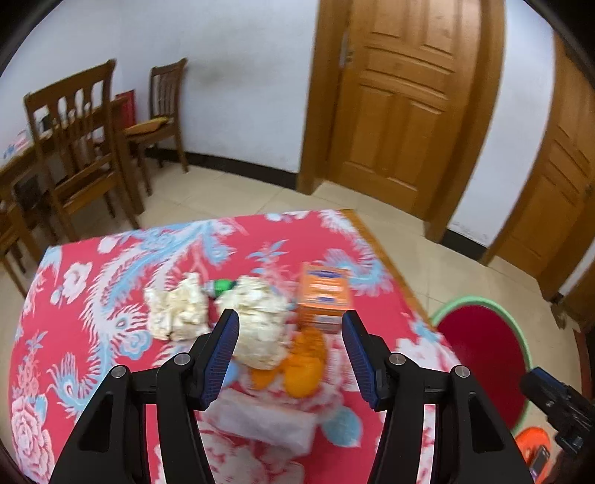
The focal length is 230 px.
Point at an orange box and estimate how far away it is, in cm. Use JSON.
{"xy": [325, 295], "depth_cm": 19.1}
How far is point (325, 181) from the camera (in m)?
1.609
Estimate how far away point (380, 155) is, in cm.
131.8
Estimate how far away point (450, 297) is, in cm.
95.2
